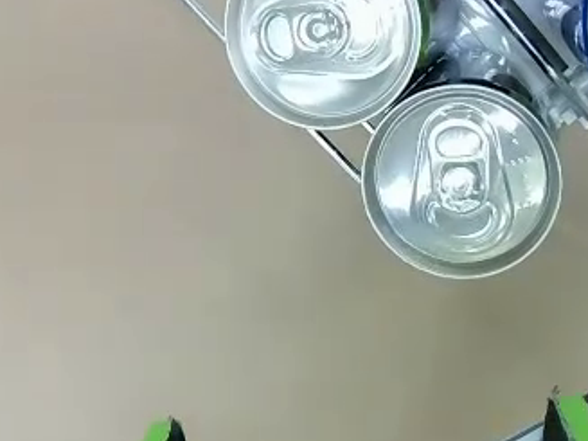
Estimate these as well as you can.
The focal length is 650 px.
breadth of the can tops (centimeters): 5.1
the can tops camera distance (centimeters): 16.3
